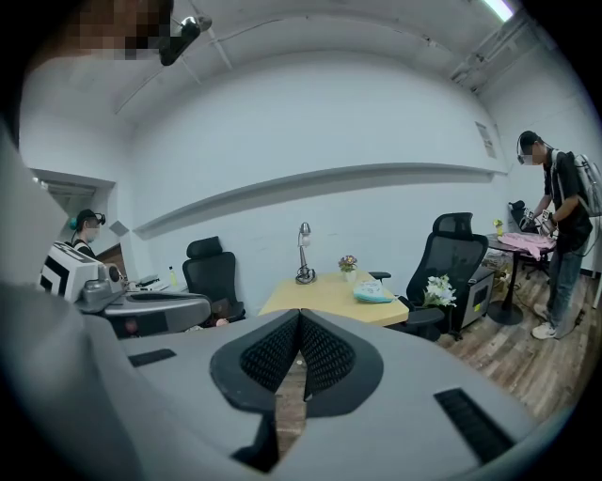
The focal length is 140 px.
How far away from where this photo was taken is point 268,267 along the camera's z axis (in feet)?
4.04

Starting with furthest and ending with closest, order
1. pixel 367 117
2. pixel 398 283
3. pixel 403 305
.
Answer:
pixel 398 283 → pixel 367 117 → pixel 403 305

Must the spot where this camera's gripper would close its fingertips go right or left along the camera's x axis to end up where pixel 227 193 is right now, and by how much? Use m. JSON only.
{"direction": "left", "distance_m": 0.601}

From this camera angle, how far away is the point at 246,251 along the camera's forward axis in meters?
1.23

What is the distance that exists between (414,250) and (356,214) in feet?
2.28

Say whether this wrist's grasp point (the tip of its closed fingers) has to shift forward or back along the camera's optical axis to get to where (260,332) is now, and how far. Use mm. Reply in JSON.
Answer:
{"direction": "back", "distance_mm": 38}

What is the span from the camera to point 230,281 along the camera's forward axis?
3.695 feet

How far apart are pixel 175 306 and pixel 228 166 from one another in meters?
1.24

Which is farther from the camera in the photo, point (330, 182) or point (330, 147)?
point (330, 182)

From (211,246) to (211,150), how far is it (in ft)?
2.84

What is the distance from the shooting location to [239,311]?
863 millimetres

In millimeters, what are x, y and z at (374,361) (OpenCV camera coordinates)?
(30, 50, 43)

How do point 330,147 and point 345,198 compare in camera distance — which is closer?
point 330,147

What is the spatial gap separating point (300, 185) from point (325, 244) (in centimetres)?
55.2

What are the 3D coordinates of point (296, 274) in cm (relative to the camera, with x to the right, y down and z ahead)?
(-3.0, 31.2, 122.5)

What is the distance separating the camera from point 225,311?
1.00 m

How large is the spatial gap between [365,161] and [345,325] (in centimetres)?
122.9

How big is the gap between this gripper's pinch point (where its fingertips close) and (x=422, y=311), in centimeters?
72.6

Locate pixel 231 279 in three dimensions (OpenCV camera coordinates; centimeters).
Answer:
(-58.9, 34.7, 113.2)

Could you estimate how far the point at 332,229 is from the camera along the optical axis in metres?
1.19

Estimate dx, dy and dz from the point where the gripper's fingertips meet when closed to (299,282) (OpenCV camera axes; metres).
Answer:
(0.003, 0.226, 0.789)

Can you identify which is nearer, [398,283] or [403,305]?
[403,305]

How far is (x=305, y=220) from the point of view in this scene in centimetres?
118.9

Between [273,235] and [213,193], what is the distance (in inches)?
24.56

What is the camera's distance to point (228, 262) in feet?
3.82

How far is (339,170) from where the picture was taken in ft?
3.48

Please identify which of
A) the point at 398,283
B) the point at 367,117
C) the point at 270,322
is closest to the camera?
the point at 270,322
